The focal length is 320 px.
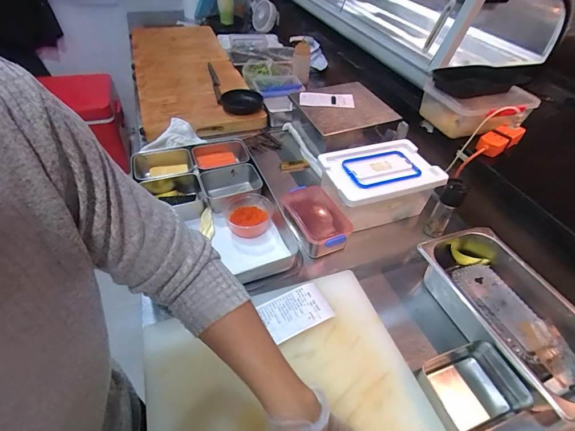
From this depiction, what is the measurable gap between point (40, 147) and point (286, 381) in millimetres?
315

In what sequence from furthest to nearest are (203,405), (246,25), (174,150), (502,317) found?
1. (246,25)
2. (174,150)
3. (502,317)
4. (203,405)

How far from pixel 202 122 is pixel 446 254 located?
0.773m

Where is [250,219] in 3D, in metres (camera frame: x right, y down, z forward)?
(-0.085, 0.010, 0.742)

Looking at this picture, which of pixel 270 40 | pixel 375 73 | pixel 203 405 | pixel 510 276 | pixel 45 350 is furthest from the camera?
pixel 270 40

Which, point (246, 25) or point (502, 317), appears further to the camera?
point (246, 25)

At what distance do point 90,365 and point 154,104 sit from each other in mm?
925

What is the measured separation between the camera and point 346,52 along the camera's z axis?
1.226 meters

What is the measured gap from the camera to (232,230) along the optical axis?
0.708 metres

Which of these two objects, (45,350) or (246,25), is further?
(246,25)

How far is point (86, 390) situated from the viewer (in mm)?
339

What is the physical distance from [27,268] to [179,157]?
0.647 meters

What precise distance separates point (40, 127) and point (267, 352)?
11.69 inches

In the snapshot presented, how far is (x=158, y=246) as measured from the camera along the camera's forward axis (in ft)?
1.104

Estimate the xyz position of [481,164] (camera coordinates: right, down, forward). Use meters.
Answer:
(0.448, -0.118, 0.748)

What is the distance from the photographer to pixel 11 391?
24.1 cm

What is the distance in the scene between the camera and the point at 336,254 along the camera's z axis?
0.733 metres

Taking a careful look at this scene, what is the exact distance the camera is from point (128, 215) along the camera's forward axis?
30.9 centimetres

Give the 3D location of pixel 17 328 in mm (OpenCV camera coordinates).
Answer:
(-193, 81, 232)

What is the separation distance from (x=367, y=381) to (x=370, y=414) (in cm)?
4.4

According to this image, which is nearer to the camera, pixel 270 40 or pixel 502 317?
pixel 502 317

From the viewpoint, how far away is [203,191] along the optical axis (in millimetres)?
773

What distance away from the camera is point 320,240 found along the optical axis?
653 millimetres
